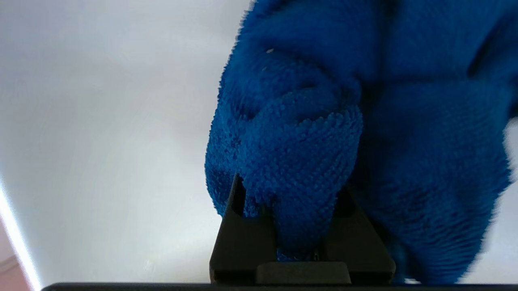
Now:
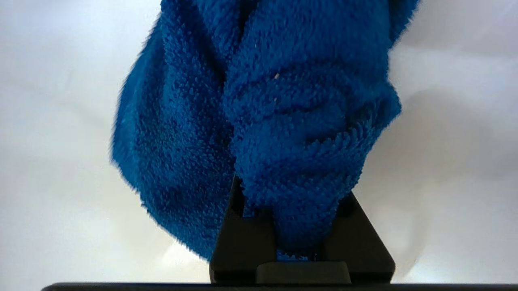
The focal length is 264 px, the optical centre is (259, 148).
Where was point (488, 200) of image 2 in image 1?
out of view
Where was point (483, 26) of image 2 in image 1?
out of view
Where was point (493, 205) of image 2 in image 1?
out of view
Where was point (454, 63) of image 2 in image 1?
out of view
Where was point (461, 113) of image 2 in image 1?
out of view
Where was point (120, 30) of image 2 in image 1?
out of view
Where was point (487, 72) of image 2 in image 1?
out of view
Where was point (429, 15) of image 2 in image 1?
out of view
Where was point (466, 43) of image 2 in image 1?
out of view
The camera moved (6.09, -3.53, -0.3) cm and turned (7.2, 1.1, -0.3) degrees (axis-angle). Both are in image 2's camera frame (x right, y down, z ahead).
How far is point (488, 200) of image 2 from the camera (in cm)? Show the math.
Same point in image 1: out of view, so can't triangulate
Estimated depth ≈ 12.8 cm
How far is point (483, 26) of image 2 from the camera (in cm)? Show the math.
Same point in image 1: out of view, so can't triangulate
Estimated depth ≈ 11.3 cm
